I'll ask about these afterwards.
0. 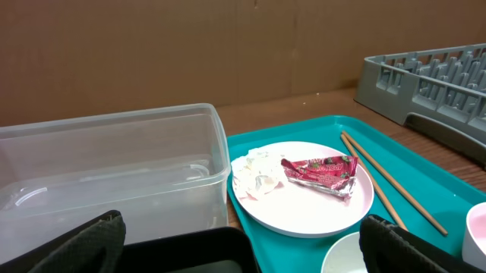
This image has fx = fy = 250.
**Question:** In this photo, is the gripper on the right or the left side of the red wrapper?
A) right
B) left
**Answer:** B)

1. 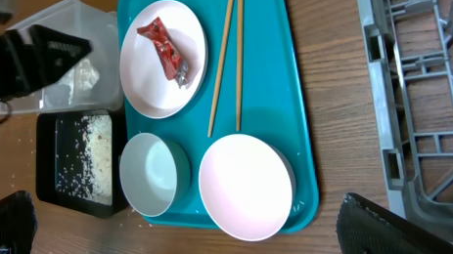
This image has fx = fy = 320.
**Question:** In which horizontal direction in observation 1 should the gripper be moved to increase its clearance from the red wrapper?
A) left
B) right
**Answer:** B)

